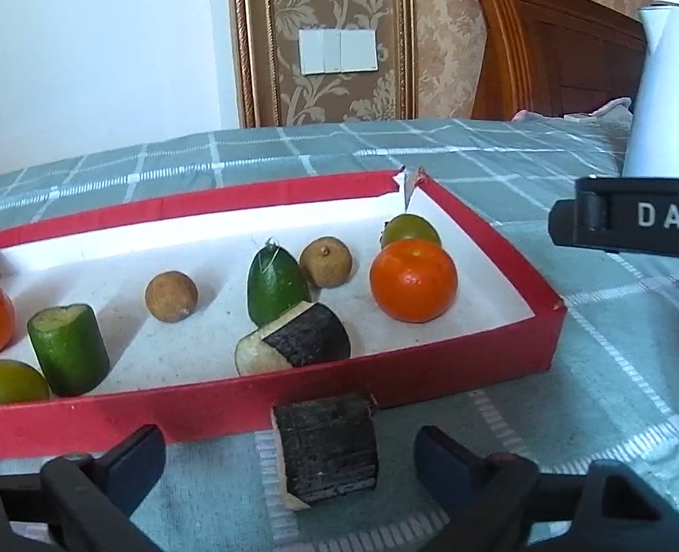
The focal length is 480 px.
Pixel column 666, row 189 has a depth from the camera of 9.8 centimetres.
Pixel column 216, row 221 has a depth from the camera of 31.6 centimetres.
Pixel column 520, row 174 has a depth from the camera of 47.4 centimetres.
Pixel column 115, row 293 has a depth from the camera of 25.8 centimetres.
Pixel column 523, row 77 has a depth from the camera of 104.1 centimetres.
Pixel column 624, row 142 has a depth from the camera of 70.5 centimetres.
